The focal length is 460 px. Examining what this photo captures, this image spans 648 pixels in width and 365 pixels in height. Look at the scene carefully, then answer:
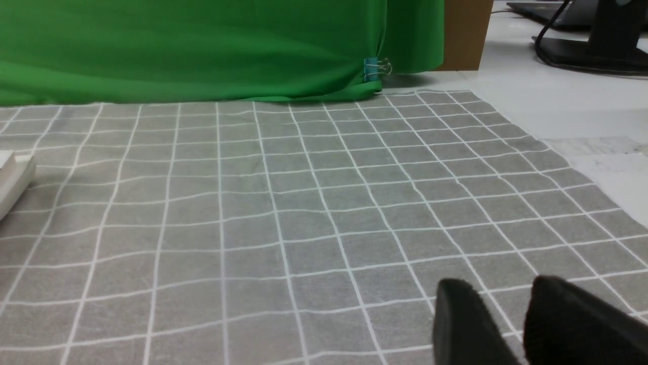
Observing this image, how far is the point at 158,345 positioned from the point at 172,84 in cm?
40.2

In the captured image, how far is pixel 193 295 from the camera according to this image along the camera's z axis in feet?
1.015

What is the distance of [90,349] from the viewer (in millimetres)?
270

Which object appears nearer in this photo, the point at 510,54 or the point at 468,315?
the point at 468,315

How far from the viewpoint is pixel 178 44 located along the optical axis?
22.37 inches

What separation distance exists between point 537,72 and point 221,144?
0.536 m

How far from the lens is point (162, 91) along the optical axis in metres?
0.584

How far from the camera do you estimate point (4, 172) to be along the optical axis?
1.204ft

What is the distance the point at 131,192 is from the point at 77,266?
98 mm

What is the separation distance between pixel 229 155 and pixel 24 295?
225 mm

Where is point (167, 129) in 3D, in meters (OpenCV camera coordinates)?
(-0.188, -0.070, 0.521)

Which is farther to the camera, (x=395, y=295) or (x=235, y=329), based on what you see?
(x=395, y=295)

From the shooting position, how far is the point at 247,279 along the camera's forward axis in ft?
1.063

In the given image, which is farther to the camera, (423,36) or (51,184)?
(423,36)

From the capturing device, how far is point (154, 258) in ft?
1.111

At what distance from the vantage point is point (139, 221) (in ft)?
1.232

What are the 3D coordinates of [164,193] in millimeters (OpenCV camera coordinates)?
(-151, 2, 411)

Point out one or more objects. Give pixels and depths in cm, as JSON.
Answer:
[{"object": "bare cloth", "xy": [253, 203], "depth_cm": 40.4}]
